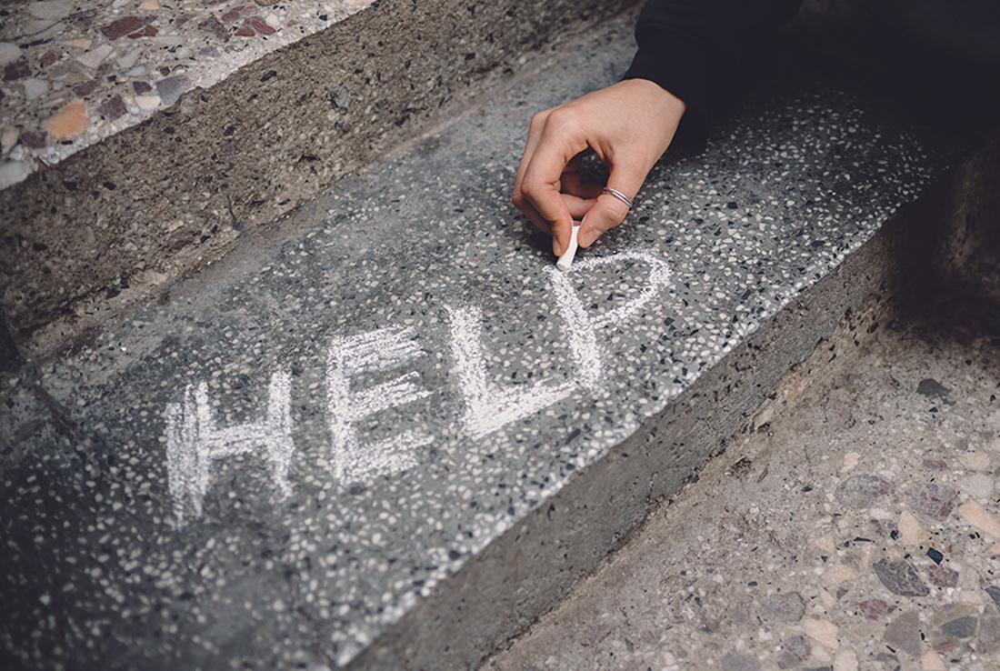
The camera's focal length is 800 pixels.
Give the depth of the embedded pebble at (862, 491) relative to the camera.
A. 57.1 cm
B. 39.0 cm
Answer:
A
